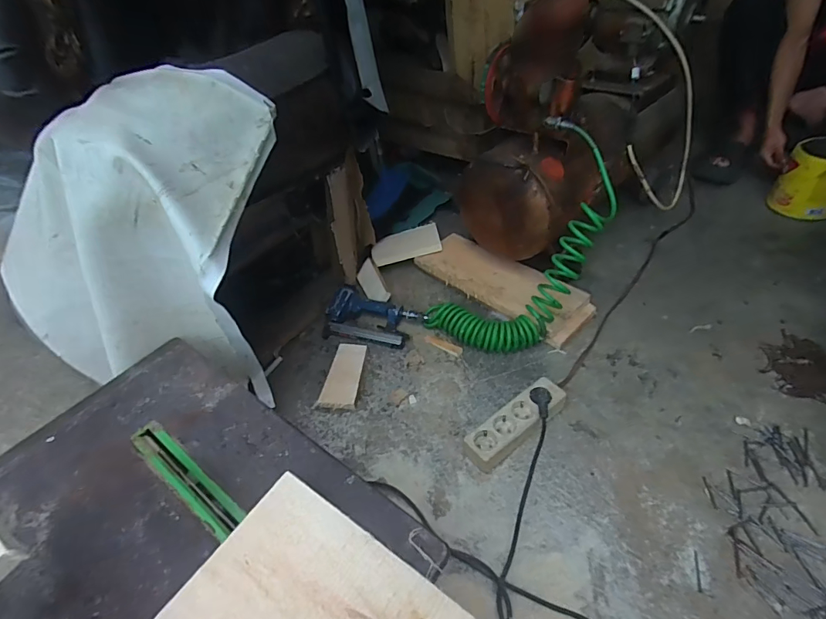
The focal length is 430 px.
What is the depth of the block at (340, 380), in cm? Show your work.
Edge pixels: (348, 343), (333, 409)
Real size ~ 13.7 cm
Apparent size = sqrt((348 - 333)**2 + (409 - 343)**2) = 68 px
Distance from the camera = focal length * real size / apparent size = 430 * 13.7 / 68 = 86.6 cm
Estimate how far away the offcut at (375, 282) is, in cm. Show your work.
Edge pixels: (365, 259), (385, 301)
Real size ~ 11.3 cm
Apparent size = sqrt((385 - 365)**2 + (301 - 259)**2) = 47 px
Distance from the camera = focal length * real size / apparent size = 430 * 11.3 / 47 = 103.4 cm
